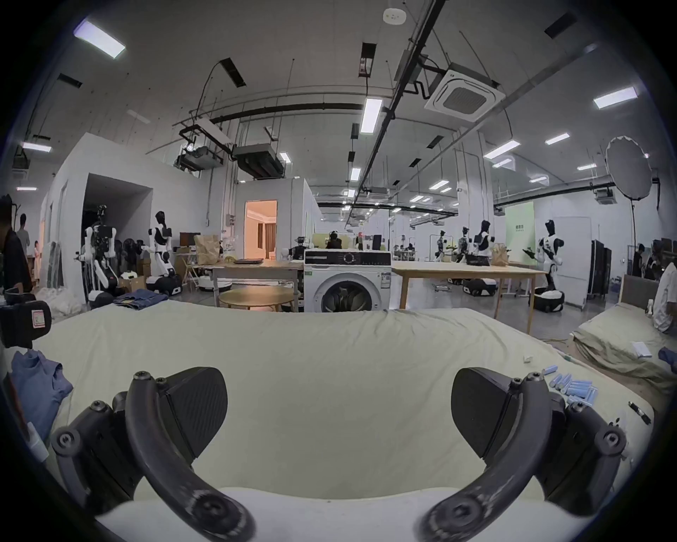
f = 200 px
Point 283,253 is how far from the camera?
about 2736 millimetres
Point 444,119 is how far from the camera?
about 4669 millimetres
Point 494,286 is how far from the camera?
about 3278 millimetres
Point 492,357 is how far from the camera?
about 428 millimetres
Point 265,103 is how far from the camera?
about 4095 millimetres
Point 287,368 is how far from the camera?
about 443 millimetres
